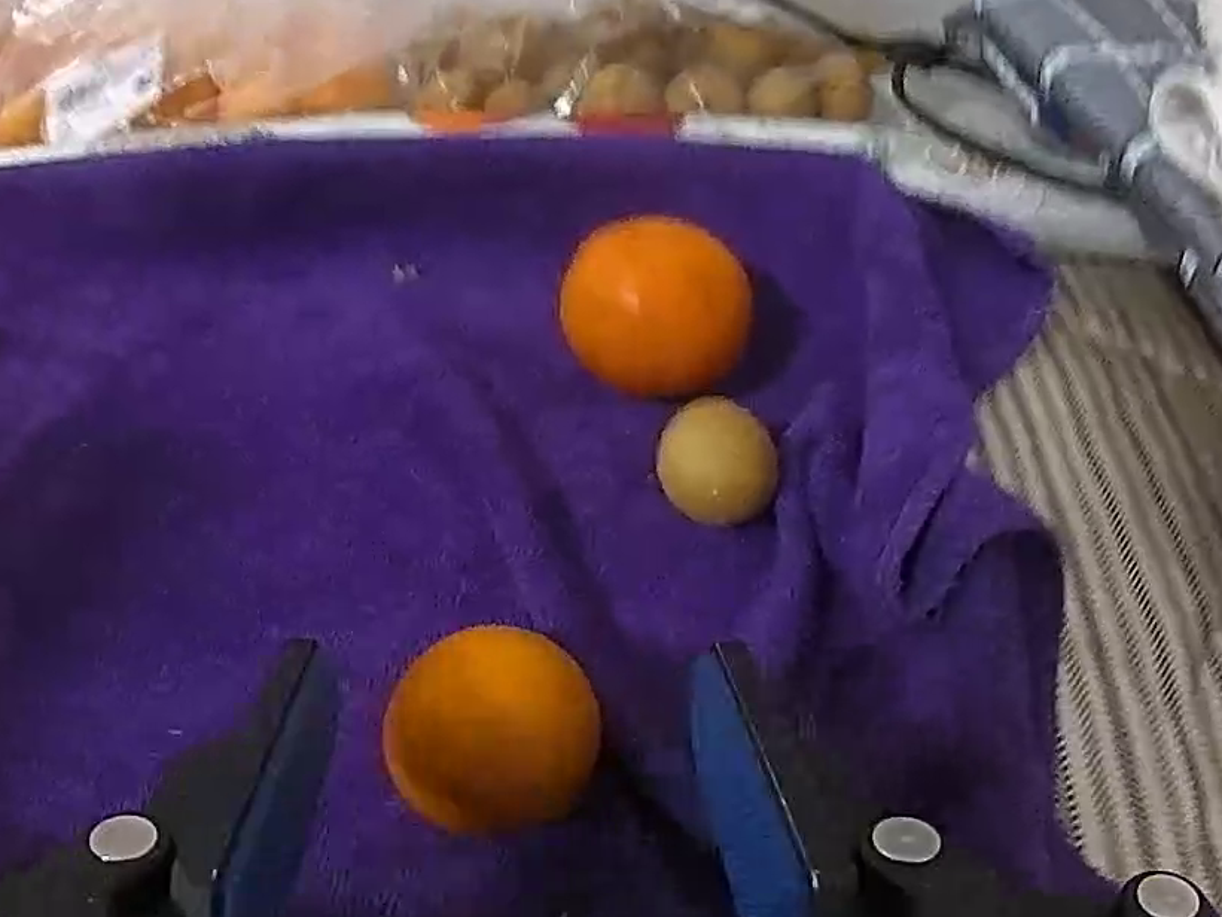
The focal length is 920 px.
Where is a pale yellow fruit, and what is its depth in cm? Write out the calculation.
Pixel: (716, 460)
Endpoints: (717, 398), (717, 526)
Apparent size = 526 − 398 = 128 px
True size ≈ 2.5 cm
Distance = focal length × true size / apparent size = 920 × 2.5 / 128 = 18.0 cm
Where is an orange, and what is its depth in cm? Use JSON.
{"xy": [493, 728], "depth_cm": 12.7}
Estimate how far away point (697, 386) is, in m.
0.194
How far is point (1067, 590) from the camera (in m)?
0.166
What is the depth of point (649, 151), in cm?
22.3
